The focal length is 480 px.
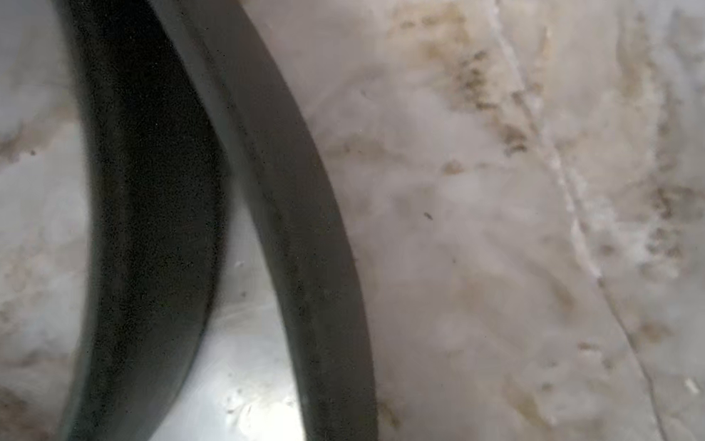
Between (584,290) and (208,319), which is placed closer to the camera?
(584,290)

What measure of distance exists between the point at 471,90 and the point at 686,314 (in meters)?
0.06

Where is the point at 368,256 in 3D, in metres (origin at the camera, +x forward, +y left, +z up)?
(0.099, -0.004, -0.007)

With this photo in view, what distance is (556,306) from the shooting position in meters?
0.09

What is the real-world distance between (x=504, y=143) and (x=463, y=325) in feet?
0.11

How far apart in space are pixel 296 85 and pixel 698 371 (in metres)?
0.09

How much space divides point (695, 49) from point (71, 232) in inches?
5.26

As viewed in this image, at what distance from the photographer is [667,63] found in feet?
0.27

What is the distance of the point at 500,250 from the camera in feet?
0.30

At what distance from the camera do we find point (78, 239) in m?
0.12

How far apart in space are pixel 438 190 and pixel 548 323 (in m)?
0.03

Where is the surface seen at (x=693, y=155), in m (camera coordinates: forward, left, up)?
(0.081, -0.061, 0.011)

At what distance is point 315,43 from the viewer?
98mm

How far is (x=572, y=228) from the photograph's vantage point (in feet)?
0.29

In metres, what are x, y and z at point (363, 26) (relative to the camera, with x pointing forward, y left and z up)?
(0.095, -0.003, 0.035)

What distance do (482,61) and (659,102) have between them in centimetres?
3.2

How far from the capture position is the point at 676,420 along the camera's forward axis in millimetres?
85

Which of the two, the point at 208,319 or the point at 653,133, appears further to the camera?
the point at 208,319

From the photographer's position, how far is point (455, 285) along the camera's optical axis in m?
0.09

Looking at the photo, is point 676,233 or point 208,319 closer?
point 676,233

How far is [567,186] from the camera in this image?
0.09 metres
